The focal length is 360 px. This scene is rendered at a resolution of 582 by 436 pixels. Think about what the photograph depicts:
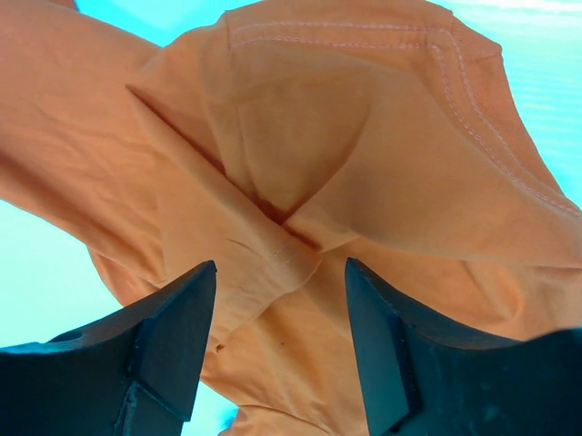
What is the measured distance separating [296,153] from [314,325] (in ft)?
0.416

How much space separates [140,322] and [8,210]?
0.293m

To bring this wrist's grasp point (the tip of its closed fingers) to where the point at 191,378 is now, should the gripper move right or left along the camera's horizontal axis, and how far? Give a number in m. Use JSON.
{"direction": "left", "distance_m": 0.027}

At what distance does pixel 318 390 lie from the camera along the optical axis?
26.5cm

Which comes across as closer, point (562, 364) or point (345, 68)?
point (562, 364)

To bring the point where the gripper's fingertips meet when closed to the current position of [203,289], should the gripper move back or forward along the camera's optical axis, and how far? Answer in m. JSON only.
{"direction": "back", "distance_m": 0.022}

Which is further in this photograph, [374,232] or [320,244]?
[320,244]

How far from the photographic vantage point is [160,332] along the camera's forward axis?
87 mm

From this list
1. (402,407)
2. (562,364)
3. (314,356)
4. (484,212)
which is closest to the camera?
(562,364)

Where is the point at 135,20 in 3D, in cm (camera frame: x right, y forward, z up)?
(-8.7, 19.6, 11.1)

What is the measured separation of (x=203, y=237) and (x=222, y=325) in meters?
0.075

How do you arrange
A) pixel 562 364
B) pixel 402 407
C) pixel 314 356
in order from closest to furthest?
pixel 562 364 → pixel 402 407 → pixel 314 356

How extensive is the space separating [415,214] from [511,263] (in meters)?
0.044

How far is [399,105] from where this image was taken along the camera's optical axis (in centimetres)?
15.1

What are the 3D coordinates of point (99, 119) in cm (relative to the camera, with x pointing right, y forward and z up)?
(-11.4, 21.1, 6.0)

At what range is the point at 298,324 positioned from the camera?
24.7 cm

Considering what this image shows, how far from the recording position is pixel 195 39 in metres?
0.171

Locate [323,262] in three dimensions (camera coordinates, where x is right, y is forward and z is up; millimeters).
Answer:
(18, 213, -25)

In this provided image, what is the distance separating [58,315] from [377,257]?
31.1cm

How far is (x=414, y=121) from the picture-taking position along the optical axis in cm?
14.8

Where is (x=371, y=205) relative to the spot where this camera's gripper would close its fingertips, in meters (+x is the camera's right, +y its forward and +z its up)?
(0.040, 0.008, 0.026)

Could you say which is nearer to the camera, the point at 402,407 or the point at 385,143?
the point at 402,407

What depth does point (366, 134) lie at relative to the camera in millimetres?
154

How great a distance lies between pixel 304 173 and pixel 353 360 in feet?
0.475

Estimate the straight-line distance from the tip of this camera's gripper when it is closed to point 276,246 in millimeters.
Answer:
28

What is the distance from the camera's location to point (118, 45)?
0.639ft

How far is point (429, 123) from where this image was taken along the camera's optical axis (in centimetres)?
14.6
